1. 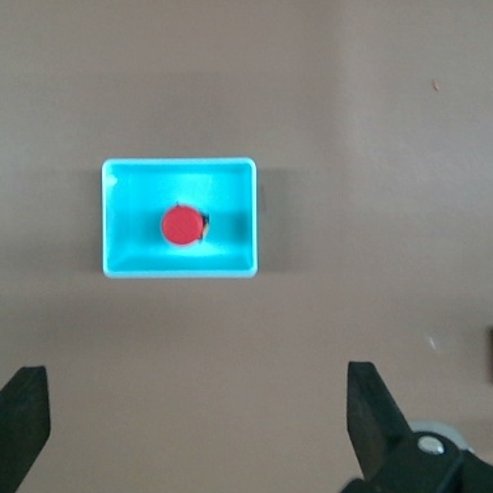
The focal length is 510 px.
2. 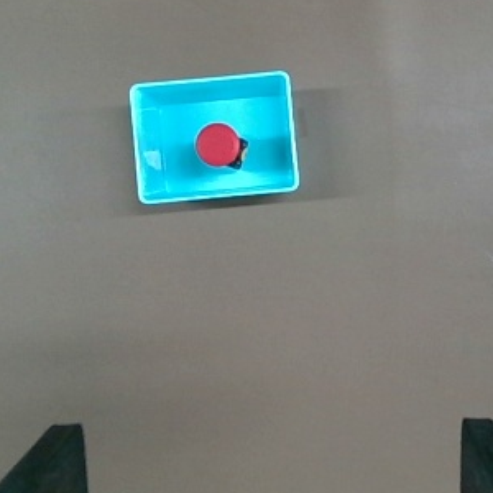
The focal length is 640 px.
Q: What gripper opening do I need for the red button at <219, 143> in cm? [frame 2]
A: The red button at <219, 143>: about 4.4 cm.
